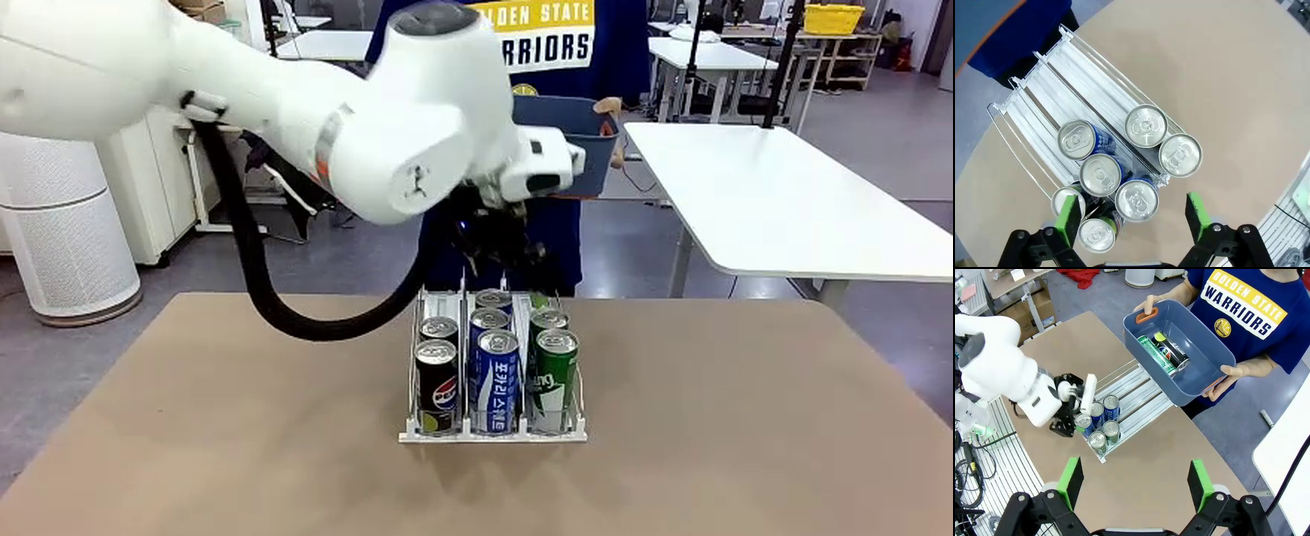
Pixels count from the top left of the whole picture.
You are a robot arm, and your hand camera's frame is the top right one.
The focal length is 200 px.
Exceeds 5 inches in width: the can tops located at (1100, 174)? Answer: no
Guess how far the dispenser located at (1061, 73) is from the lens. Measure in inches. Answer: The dispenser located at (1061, 73) lies at roughly 15.6 inches from the camera.
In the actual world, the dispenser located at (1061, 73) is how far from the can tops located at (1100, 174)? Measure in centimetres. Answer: A straight line from the dispenser located at (1061, 73) to the can tops located at (1100, 174) would be 26.8 centimetres long.
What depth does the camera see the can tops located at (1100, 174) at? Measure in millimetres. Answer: From the lens, the can tops located at (1100, 174) is about 233 millimetres away.
